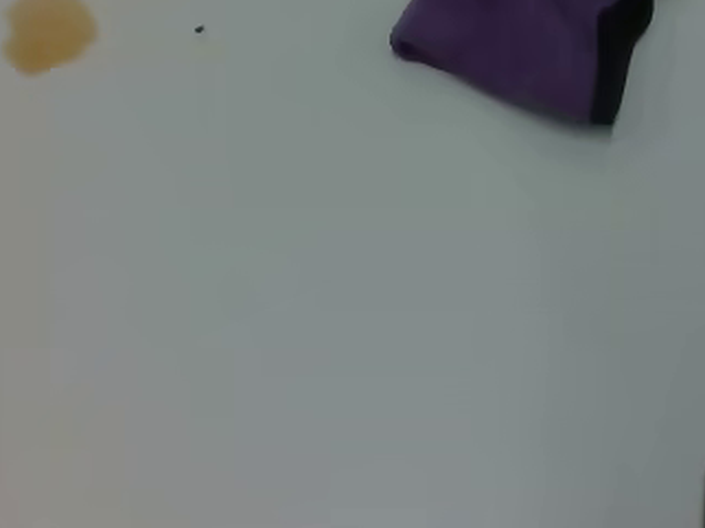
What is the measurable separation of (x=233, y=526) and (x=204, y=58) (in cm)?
21.1

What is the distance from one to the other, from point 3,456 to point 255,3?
22.6 cm

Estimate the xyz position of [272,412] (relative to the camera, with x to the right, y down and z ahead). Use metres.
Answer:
(-0.030, 0.057, 0.516)

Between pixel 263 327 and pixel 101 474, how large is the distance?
8.1cm

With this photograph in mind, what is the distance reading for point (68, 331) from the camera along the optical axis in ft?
1.758

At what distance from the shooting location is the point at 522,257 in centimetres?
53.9

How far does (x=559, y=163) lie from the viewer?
558 millimetres

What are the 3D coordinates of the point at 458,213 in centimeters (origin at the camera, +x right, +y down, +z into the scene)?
(4.4, -2.1, 55.0)

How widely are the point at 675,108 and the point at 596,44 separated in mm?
44

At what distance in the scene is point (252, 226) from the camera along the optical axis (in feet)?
1.813

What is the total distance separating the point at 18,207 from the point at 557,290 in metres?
0.224

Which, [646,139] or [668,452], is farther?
[646,139]

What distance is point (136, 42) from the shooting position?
1.962 feet

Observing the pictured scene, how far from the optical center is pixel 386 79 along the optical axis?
1.910ft

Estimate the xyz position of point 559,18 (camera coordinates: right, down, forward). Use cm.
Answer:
(9.2, -10.9, 58.2)

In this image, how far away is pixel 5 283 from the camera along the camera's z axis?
0.547 meters

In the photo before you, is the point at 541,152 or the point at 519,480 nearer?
the point at 519,480

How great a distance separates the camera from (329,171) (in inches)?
22.15

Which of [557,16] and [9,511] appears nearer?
[9,511]

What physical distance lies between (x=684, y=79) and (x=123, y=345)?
0.263 m

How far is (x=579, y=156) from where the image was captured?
1.836 feet
